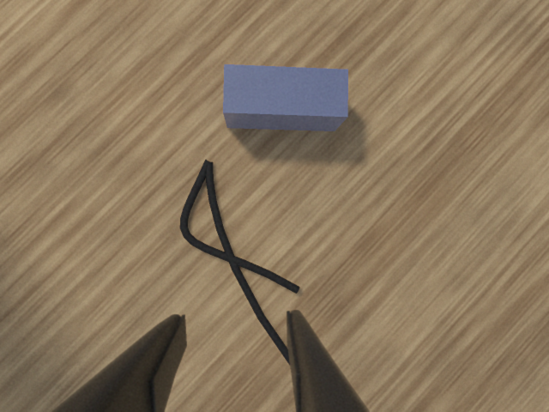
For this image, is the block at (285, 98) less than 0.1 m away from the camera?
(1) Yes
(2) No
2
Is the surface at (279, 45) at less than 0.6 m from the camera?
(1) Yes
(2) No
1
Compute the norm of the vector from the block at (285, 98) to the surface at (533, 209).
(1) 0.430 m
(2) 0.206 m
2
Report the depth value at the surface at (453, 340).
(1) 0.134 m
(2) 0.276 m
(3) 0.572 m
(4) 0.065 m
2
